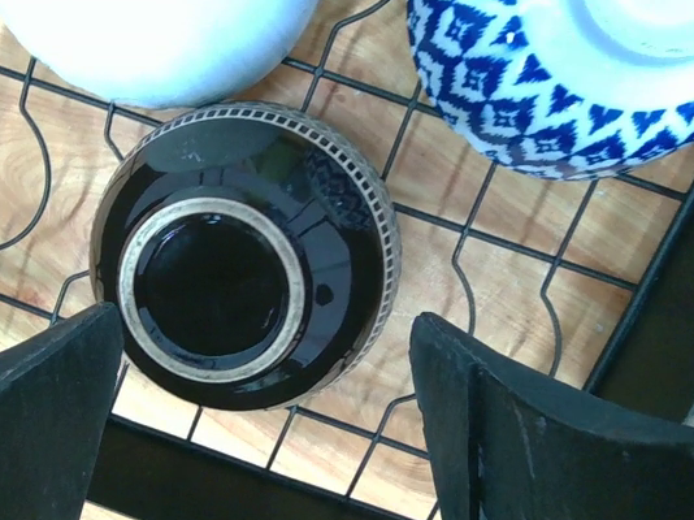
Is the blue-patterned bowl at pixel 599,46 placed to the left of the hand? (yes/no) no
Taking the white bowl at pixel 163,22 as the fixed target, in which direction, right or left, must the blue-patterned bowl at pixel 599,46 travel within the frame? left
